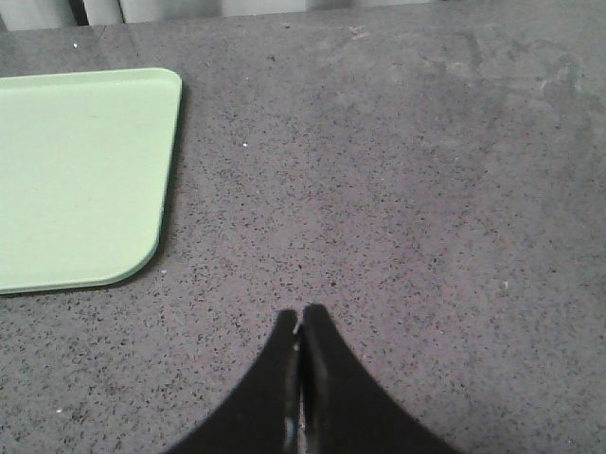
How far does the surface at [584, 335] lie from the point of view of this shot? Round it.
28 centimeters
For this image, determine the depth of the surface at [59, 239]. Round it.
34 centimeters
How far from the camera would you say the surface at [209, 96] is? Round it.
47 centimeters
Figure out whether the surface at [586, 190] or the surface at [502, 20] is nearer the camera.
the surface at [586, 190]
The surface at [365, 159] is how far from the camera? Round it.
40 centimeters
